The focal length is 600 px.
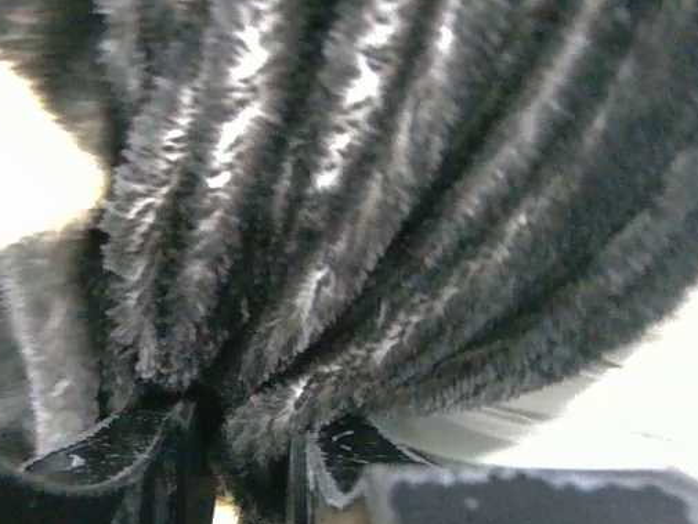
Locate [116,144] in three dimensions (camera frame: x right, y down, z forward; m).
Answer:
(-0.039, -0.020, 0.096)

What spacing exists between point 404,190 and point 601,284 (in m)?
0.04

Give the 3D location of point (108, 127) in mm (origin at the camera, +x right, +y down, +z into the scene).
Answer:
(-40, -22, 96)

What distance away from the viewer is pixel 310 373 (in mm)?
102

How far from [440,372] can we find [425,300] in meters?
0.02

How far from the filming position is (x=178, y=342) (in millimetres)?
104

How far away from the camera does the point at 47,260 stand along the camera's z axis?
101 millimetres

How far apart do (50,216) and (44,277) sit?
1.1 centimetres

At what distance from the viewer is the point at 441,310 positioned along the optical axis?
0.10 m

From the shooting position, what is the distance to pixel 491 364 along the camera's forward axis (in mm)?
110

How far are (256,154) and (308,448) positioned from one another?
4.6 cm

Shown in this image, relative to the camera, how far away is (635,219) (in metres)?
0.10

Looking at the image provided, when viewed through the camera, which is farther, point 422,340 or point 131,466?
point 422,340

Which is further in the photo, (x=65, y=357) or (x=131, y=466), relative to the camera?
(x=65, y=357)

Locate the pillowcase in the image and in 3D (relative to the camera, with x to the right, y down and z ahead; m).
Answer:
(354, 192), at (0.001, -0.011, 0.096)

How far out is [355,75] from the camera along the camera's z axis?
3.58 inches

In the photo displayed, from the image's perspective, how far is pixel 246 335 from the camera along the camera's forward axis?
0.11 meters

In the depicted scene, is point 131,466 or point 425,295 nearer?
point 131,466
